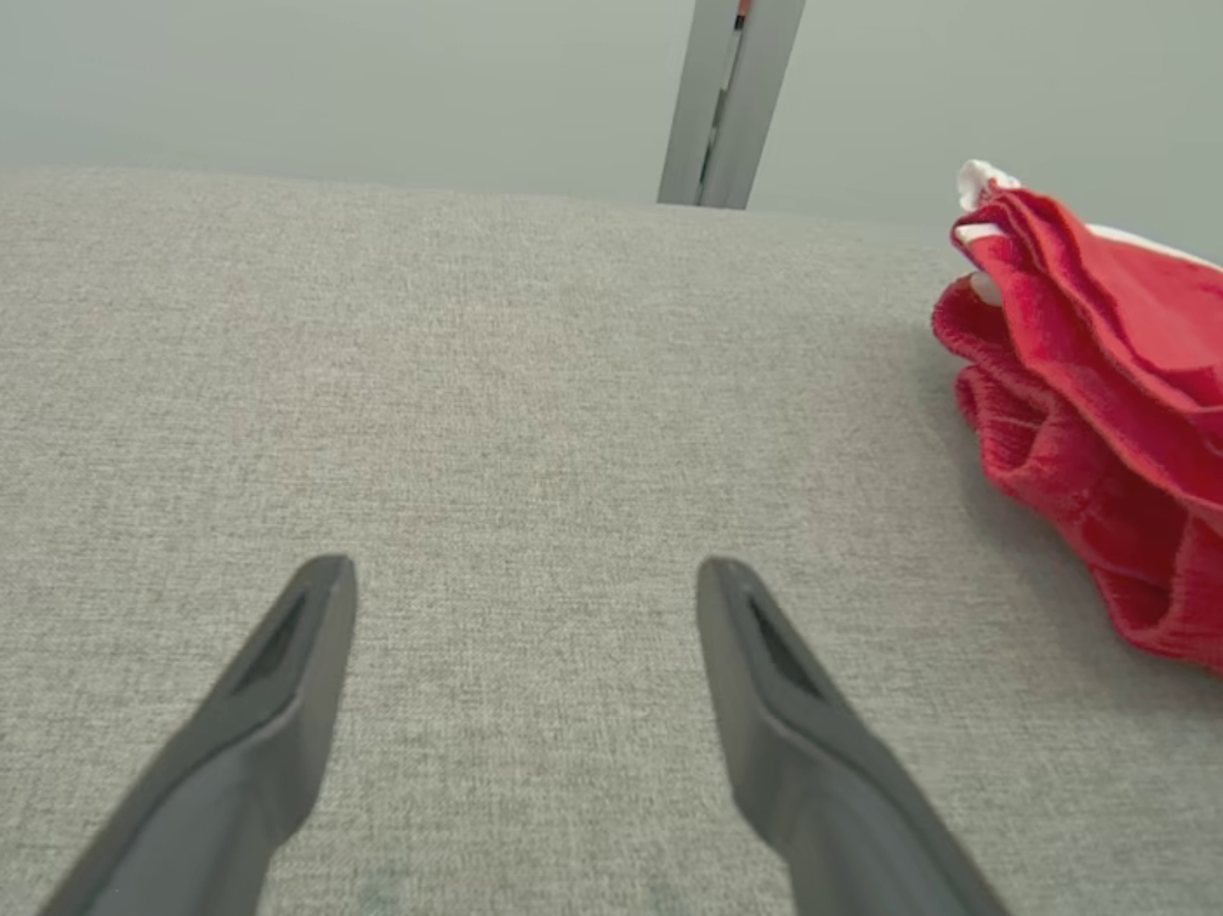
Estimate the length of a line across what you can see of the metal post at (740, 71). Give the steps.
Actual span: about 7.6 cm
Endpoints: (683, 59), (782, 80)
Apparent span = sqrt((782 - 683)^2 + (80 - 59)^2) = 101 px
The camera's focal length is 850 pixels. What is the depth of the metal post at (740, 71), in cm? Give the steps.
Depth = focal length * actual span / apparent span = 850 * 7.6 / 101 = 64.0 cm
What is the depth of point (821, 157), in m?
0.660
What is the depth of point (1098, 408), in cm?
18.3
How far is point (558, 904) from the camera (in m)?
0.144
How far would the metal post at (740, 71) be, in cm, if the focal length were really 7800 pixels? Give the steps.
Depth = focal length * actual span / apparent span = 7800 * 7.6 / 101 = 586.9 cm
